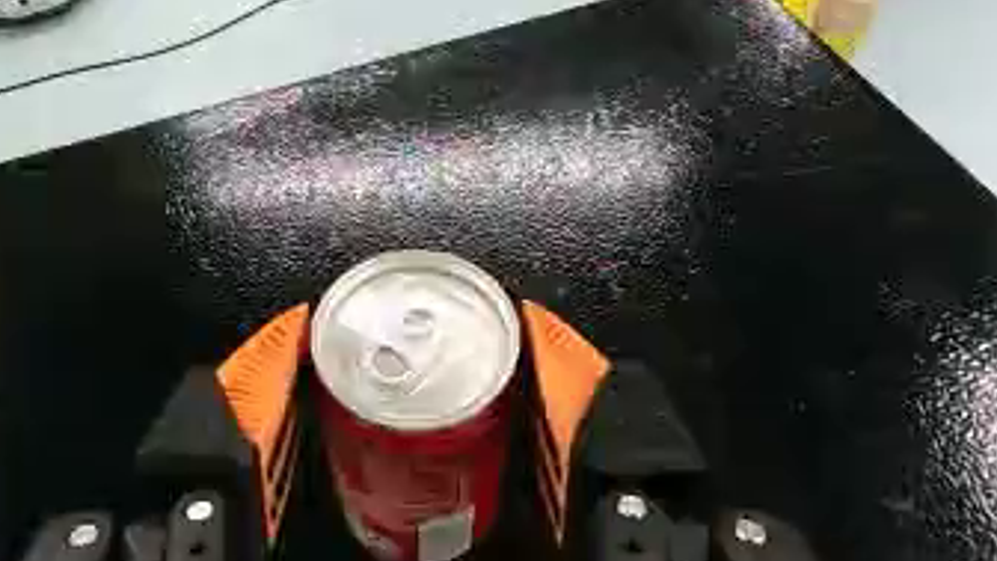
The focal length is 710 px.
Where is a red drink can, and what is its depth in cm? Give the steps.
Position in the image: (416, 336)
Edge pixels: (322, 396), (507, 422)
Span in pixels = √((507 - 322)² + (422 - 396)²) = 187 px
Physical span ≈ 4.8 cm
Depth = focal length × physical span / span in pixels = 710 × 4.8 / 187 = 18.2 cm
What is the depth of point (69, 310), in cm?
32.8
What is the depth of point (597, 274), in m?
0.316
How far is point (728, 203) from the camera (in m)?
0.332
